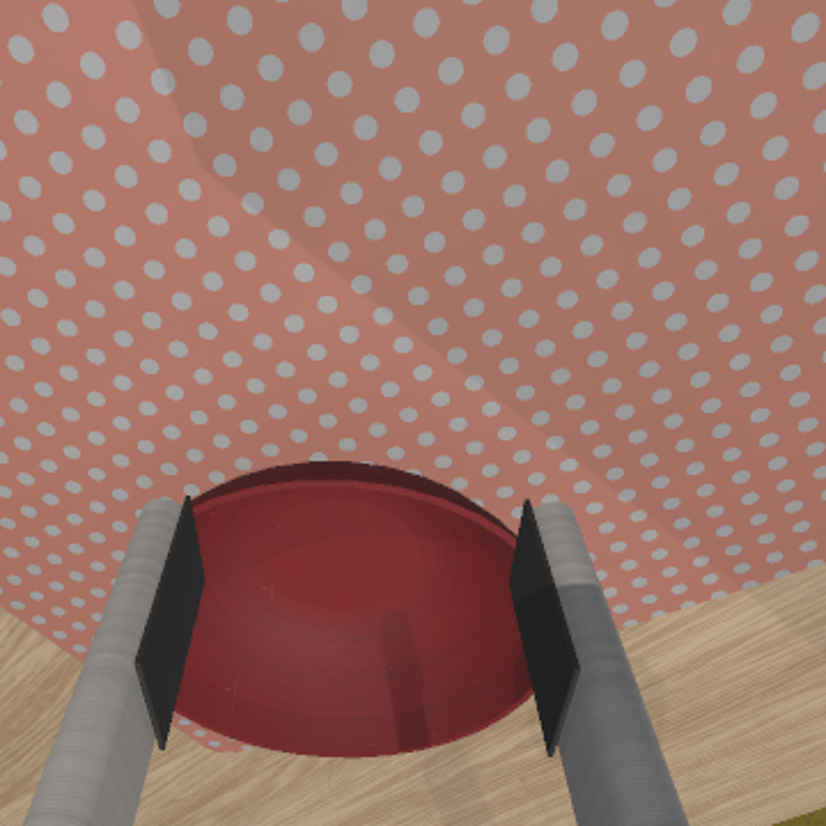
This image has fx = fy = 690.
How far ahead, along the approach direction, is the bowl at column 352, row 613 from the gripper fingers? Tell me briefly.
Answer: Around 11.4 centimeters to go.
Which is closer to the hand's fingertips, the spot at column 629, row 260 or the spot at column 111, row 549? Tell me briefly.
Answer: The spot at column 629, row 260 is nearer.
